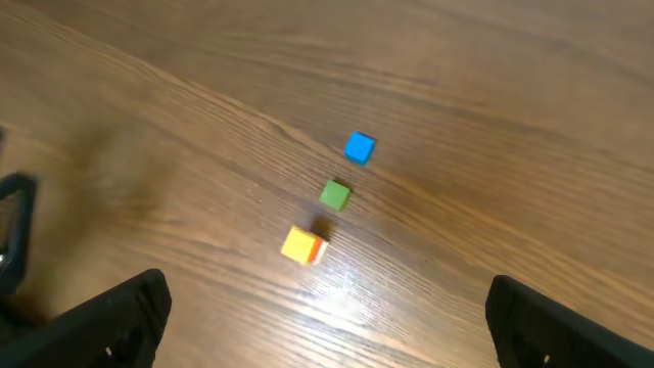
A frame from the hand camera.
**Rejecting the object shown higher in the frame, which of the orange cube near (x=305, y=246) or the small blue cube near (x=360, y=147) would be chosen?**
the orange cube

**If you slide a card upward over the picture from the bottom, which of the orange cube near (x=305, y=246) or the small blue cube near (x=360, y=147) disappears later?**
the small blue cube

